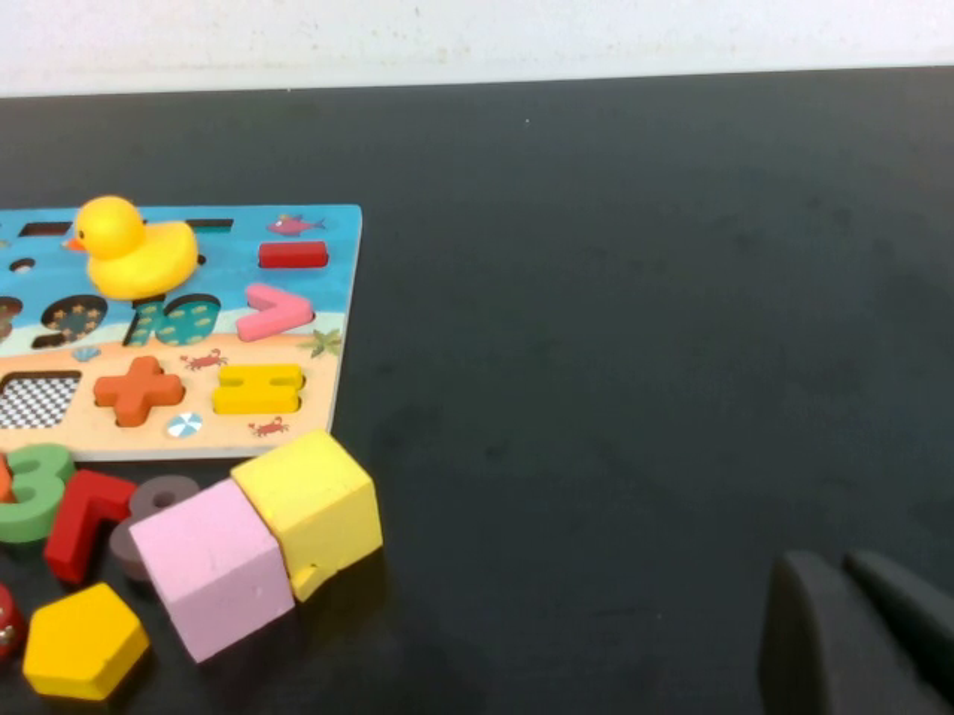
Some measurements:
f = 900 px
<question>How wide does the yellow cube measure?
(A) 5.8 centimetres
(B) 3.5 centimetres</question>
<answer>(B)</answer>
